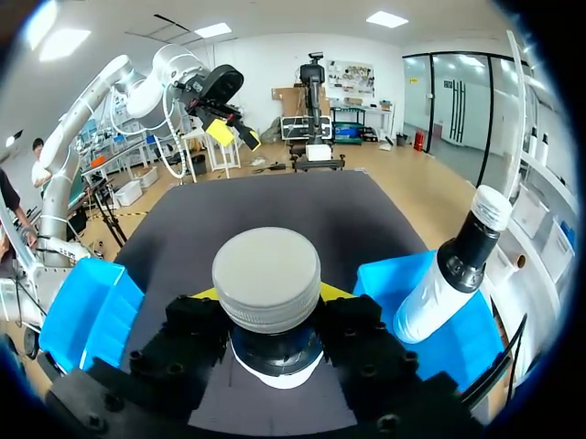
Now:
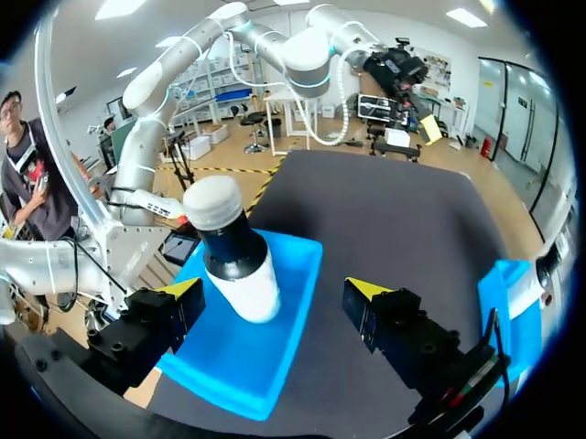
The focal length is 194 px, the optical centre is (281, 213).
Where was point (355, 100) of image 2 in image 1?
[278, 123]
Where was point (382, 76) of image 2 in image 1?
[188, 99]
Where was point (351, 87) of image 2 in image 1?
[275, 111]
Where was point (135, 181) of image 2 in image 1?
[50, 230]
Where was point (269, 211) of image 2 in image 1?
[131, 246]
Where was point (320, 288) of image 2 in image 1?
[145, 308]
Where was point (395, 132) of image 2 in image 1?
[315, 147]
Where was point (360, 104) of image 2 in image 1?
[283, 127]
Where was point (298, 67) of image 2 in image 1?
[139, 114]
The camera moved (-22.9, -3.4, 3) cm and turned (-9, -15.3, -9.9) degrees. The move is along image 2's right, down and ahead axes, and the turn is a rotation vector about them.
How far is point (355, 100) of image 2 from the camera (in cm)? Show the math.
Match in image 1: (278, 123)
Lens distortion: too large to triangulate
Depth by eye ≈ 311.9 cm
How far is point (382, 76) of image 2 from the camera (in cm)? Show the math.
Match in image 1: (188, 99)
Lens distortion: too large to triangulate
Depth by eye ≈ 23.9 cm
